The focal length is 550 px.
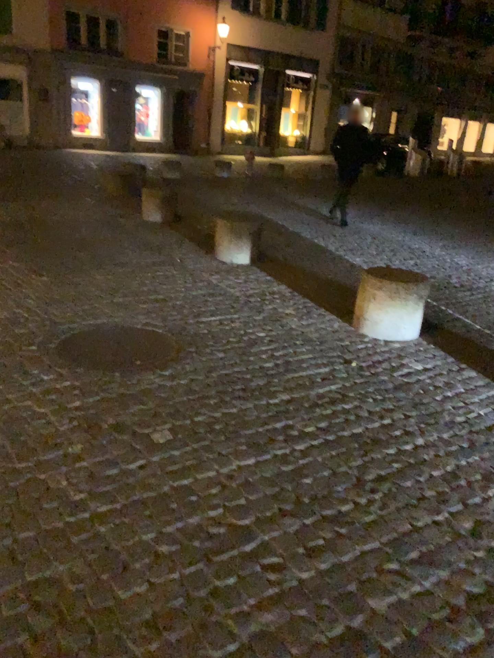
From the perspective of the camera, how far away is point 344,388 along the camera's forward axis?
10.3 feet

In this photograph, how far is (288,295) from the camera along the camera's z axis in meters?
4.79

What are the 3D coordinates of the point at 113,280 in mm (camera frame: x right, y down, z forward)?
(-1134, -356, 4680)

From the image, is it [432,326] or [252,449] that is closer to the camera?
[252,449]

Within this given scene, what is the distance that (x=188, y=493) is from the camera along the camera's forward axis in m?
2.12

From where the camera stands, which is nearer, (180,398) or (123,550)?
(123,550)

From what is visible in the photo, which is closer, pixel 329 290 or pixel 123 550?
pixel 123 550

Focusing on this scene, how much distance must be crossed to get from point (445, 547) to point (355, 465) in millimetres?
536

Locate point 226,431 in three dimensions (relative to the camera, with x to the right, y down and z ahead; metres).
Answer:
(-0.09, 0.52, 2.57)

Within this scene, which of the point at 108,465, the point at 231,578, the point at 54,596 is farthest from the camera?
the point at 108,465

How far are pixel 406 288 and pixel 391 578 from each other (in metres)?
2.40

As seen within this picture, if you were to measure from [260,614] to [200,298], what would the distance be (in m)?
3.04

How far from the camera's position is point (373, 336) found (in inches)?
155

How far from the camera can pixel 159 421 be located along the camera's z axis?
103 inches

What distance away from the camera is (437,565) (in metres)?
1.88

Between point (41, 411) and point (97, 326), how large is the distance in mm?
1122

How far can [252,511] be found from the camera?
2.05m

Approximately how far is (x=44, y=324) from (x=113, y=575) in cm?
226

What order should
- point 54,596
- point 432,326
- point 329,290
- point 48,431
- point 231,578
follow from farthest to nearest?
point 329,290, point 432,326, point 48,431, point 231,578, point 54,596

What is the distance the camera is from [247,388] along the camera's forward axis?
9.88ft

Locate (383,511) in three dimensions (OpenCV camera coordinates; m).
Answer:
(0.53, 0.74, 2.13)

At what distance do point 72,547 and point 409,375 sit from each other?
89.9 inches

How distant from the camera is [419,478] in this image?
93.3 inches
